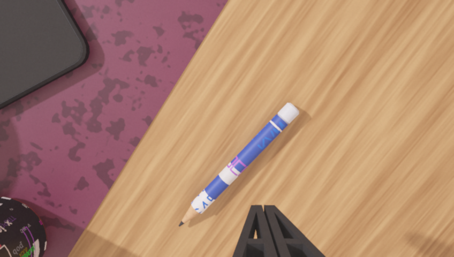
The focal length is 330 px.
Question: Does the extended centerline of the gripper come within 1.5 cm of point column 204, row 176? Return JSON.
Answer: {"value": false}

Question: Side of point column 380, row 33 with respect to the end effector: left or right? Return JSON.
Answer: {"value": "right"}

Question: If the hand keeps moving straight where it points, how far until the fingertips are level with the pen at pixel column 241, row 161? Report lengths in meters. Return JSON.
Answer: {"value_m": 0.077}

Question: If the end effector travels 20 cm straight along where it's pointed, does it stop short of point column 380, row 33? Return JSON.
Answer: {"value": false}

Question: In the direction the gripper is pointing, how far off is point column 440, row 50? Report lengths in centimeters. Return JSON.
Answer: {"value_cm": 9.0}

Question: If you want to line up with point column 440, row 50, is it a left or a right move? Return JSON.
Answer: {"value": "right"}

